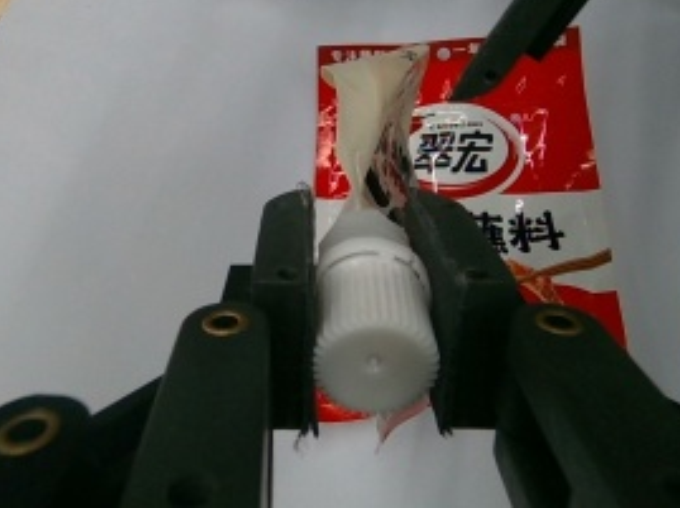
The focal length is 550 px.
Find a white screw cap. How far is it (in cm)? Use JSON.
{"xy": [375, 350], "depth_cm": 8.0}
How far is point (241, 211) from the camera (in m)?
0.329
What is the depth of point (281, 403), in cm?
8.0
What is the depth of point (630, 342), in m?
0.267
